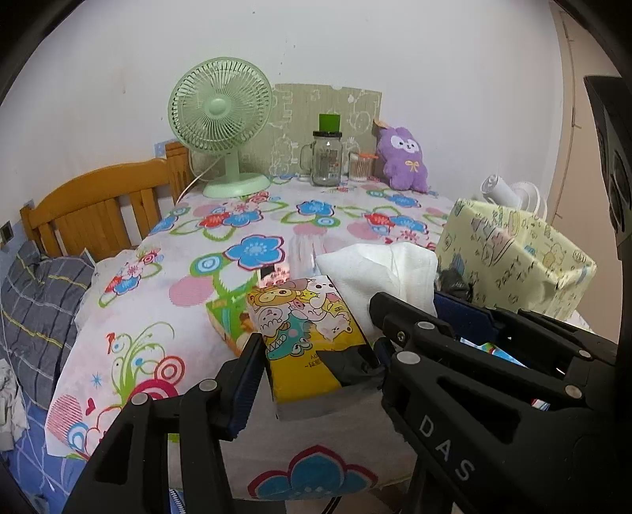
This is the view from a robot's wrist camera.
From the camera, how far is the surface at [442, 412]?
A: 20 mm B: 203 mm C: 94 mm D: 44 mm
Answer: D: 44 mm
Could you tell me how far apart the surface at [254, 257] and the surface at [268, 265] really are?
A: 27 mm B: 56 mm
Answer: A: 27 mm
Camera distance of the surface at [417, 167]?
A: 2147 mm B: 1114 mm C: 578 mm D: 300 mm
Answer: C: 578 mm
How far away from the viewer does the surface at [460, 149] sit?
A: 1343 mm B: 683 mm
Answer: B: 683 mm
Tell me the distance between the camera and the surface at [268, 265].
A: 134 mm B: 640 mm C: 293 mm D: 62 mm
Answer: C: 293 mm
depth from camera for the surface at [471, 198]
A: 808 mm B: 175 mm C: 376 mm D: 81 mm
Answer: A: 808 mm
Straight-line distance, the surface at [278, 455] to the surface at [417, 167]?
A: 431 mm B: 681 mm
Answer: B: 681 mm
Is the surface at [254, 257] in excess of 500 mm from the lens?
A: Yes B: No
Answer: B: No
